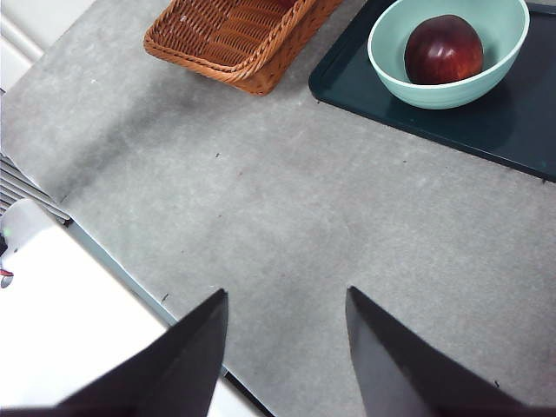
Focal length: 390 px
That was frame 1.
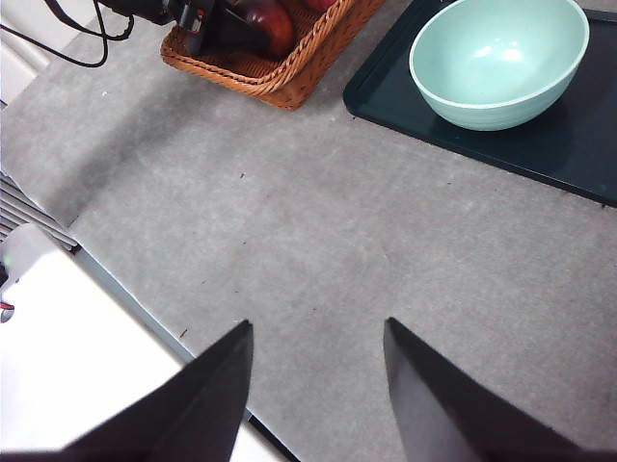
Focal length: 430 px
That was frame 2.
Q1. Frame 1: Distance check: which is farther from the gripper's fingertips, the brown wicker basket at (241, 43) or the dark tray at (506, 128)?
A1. brown wicker basket

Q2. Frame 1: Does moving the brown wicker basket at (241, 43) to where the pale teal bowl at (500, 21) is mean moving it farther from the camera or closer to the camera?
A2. closer

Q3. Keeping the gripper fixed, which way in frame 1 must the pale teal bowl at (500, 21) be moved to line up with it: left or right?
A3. left

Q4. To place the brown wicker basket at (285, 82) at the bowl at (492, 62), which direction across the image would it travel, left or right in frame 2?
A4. right

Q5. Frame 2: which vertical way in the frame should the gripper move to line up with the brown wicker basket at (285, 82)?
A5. up

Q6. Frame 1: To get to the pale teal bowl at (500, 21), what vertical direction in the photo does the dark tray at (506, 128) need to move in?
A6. up

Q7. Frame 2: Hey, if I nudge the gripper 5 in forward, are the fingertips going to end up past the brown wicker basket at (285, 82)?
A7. no

